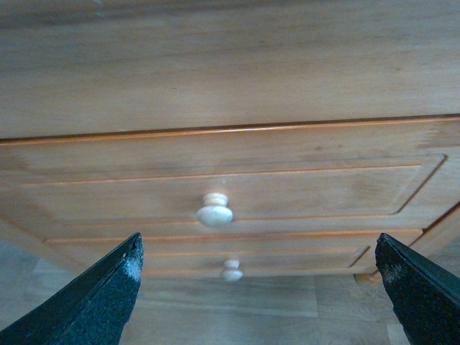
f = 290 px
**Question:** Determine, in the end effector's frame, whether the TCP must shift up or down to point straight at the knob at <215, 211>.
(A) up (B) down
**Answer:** B

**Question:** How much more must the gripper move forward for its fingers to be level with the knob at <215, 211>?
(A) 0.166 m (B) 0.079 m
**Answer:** B

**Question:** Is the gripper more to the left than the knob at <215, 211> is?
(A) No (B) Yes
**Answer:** A

